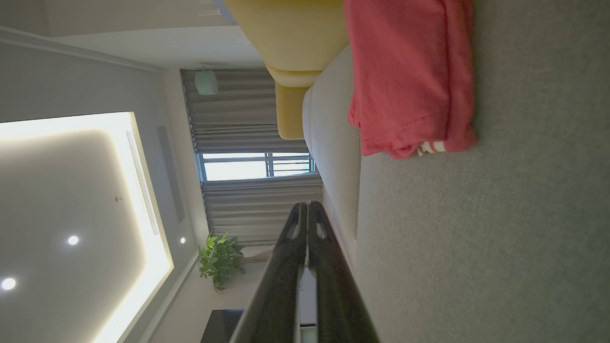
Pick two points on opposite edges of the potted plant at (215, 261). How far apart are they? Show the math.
Physical span ≈ 60.2 cm
Edges: (198, 263), (240, 260)
Span in pixels = √((240 − 198)² + (263 − 260)²) = 42 px
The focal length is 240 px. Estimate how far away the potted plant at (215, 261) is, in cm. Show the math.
Distance from the camera = focal length × physical span / span in pixels = 240 × 60.2 / 42 = 344.0 cm
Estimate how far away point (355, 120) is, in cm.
30.5
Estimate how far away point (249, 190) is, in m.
4.05
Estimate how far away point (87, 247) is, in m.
1.95
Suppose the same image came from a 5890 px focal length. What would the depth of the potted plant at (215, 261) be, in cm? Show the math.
Distance from the camera = focal length × physical span / span in pixels = 5890 × 60.2 / 42 = 8442.3 cm
